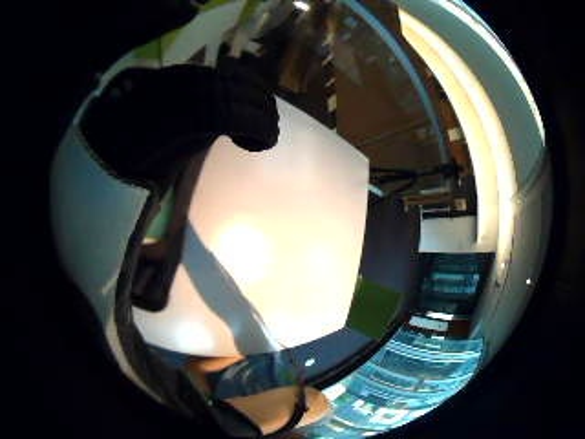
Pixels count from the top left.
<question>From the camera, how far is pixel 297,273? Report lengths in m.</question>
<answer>around 0.367 metres</answer>
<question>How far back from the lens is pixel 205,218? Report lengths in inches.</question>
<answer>around 10.8 inches</answer>
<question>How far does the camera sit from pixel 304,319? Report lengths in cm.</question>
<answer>around 36.9 centimetres</answer>
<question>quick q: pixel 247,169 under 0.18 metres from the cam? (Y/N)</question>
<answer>N</answer>
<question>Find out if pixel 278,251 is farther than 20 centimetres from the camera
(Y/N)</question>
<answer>Y</answer>
